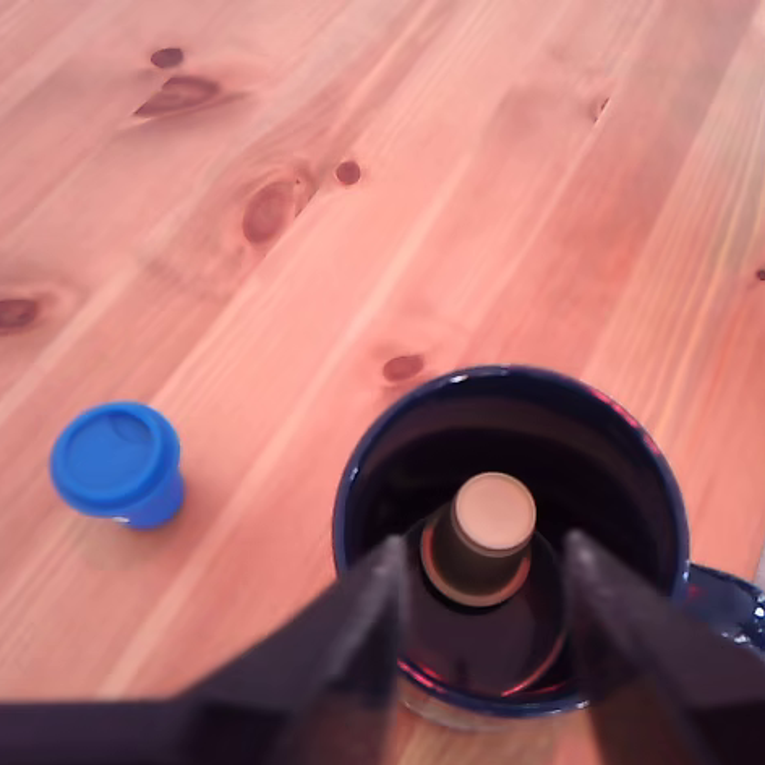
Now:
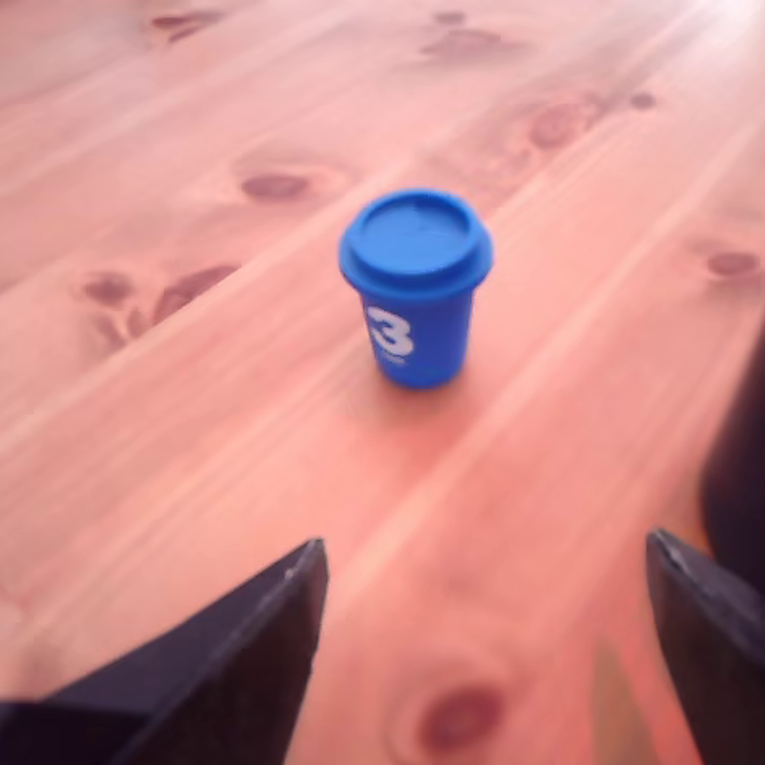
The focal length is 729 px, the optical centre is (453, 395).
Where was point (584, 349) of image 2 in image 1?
[280, 470]
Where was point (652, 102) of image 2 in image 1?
[357, 174]
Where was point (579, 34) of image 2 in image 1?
[296, 77]
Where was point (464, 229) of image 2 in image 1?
[150, 440]
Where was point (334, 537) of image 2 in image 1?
[88, 672]
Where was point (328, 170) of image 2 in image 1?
[56, 288]
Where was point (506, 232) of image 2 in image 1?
[222, 349]
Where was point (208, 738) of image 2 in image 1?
on the gripper
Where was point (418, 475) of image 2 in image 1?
[149, 609]
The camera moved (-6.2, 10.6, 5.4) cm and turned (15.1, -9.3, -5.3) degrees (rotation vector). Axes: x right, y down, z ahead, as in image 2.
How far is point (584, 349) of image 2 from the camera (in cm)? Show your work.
Match in image 1: (280, 470)
Lens distortion: small
Corrected for the turn = (280, 470) rotated by (-15.1, 9.3, 5.3) degrees = (380, 658)
Parallax in y = 658 - 349 = 309 px
Pixels from centre = 658 - 395 = 263 px
Depth = (focal length * move down - pixels from centre * move ahead) / parallax = (729 * 10.6 - 263 * 5.4) / 309 = (7727.4 - 1420.2) / 309 = 6307.2 / 309 = 20.4 cm
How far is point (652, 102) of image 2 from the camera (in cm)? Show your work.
Match in image 1: (357, 174)
Lens distortion: small
Corrected for the turn = (357, 174) rotated by (-15.1, 9.3, 5.3) degrees = (489, 371)
Parallax in y = 371 - 102 = 269 px
Pixels from centre = 371 - 395 = -24 px
Depth = (focal length * move down - pixels from centre * move ahead) / parallax = (729 * 10.6 - (-24) * 5.4) / 269 = (7727.4 - (-129.6)) / 269 = 7857 / 269 = 29.2 cm
